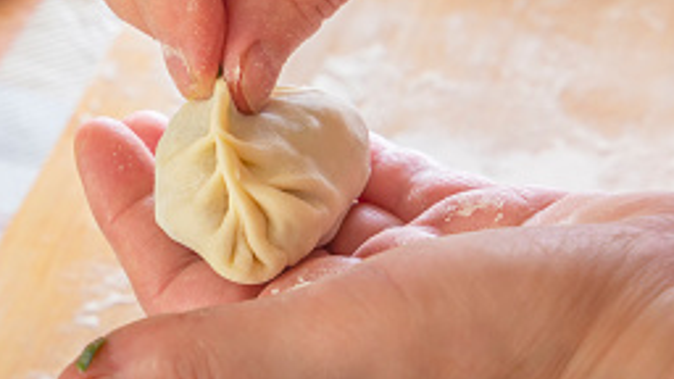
The dumpling @ (259,180) or the surface at (454,264): which one is nearer the camera? The surface at (454,264).
distance camera the surface at (59,198) 521 mm.
So how far away from us is the surface at (246,59) in this picture? 428 mm.
what is distance of the surface at (30,19) to the camera 607 mm.
dist the dumpling @ (259,180) to the surface at (246,59)? 33 mm.
Distance between the surface at (454,264) and the surface at (30,19) please 254 mm.
